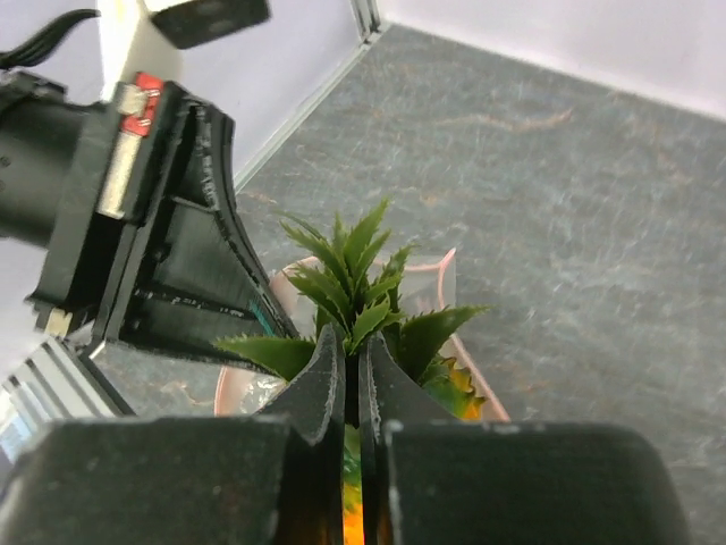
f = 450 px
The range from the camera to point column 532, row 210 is 21in.
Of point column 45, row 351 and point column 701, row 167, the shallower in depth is point column 701, row 167.
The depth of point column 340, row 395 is 4in.
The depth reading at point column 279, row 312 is 8in.
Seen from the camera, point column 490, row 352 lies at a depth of 19in.
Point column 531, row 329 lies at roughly 19in from the camera.
